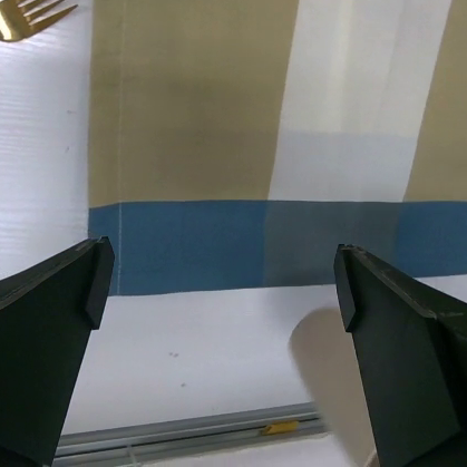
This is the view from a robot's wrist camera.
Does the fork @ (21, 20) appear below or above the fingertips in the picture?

The fork @ (21, 20) appears above the fingertips in the picture.

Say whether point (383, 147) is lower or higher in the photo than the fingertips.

Point (383, 147) is higher in the photo.

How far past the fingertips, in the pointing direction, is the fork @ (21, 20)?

Roughly 17 centimetres ahead of the tips.

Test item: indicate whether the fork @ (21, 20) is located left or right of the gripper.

Confirmed: left.

